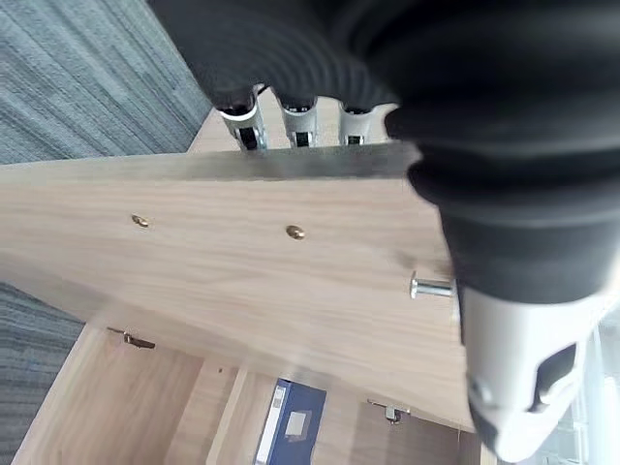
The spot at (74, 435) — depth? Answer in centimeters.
~48.7 cm.
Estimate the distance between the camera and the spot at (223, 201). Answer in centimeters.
~12.3 cm.
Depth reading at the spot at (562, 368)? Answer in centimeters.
~7.1 cm.
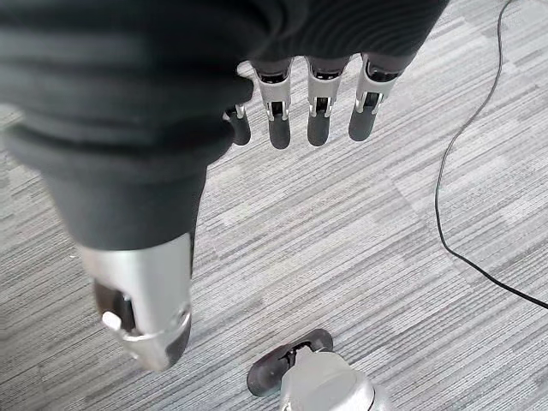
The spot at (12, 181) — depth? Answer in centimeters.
~65.3 cm.
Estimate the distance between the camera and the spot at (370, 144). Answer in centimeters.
~61.2 cm.
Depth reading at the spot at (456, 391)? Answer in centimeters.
~48.8 cm.
